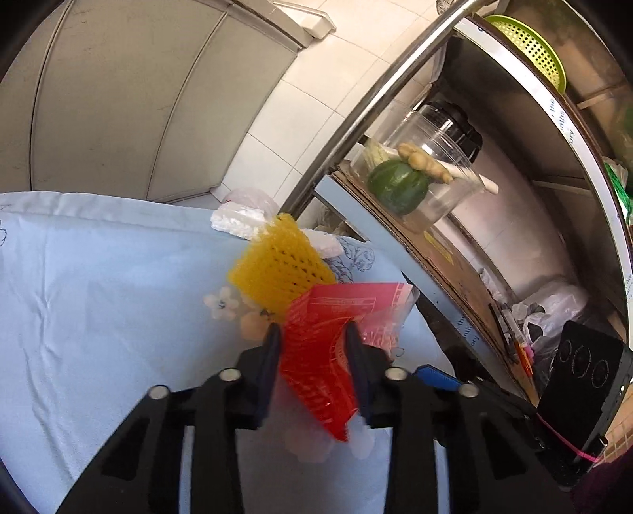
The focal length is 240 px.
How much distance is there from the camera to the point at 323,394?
121mm

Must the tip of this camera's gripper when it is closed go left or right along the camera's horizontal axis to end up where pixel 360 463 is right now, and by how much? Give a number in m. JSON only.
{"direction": "right", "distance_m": 0.030}

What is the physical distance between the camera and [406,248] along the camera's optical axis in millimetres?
363

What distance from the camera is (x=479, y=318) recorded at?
357 mm

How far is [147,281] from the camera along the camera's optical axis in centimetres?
11.5

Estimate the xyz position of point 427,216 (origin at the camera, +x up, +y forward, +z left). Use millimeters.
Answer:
(93, 397, -201)

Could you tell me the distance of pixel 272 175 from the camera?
864mm

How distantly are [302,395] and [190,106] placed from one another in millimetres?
731

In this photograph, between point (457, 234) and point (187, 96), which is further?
point (457, 234)

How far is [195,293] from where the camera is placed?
0.14 meters

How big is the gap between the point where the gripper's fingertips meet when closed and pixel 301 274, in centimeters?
3.7

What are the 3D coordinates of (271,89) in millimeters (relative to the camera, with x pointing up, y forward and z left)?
(647, 701, 159)

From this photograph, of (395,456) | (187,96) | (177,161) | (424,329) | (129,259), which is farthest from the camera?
(177,161)

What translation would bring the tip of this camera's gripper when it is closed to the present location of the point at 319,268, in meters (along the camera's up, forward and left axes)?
(0.035, 0.024, -0.003)

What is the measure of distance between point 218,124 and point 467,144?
733 millimetres

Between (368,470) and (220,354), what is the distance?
0.12m

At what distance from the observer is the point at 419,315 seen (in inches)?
10.64

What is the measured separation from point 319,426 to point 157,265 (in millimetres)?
138

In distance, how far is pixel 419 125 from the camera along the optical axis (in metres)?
0.30

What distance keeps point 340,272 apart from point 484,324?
32.0 centimetres

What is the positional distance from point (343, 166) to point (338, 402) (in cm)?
37.4

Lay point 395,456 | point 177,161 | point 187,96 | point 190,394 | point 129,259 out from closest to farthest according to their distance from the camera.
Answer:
1. point 395,456
2. point 190,394
3. point 129,259
4. point 187,96
5. point 177,161

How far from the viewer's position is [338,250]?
241 mm

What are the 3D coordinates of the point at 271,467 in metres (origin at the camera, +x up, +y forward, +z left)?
(-0.103, 0.094, 0.023)

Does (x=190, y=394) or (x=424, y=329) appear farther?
(x=424, y=329)

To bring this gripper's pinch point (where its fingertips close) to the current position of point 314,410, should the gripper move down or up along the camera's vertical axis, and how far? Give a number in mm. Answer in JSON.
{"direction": "down", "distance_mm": 45}

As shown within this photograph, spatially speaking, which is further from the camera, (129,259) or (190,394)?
(129,259)
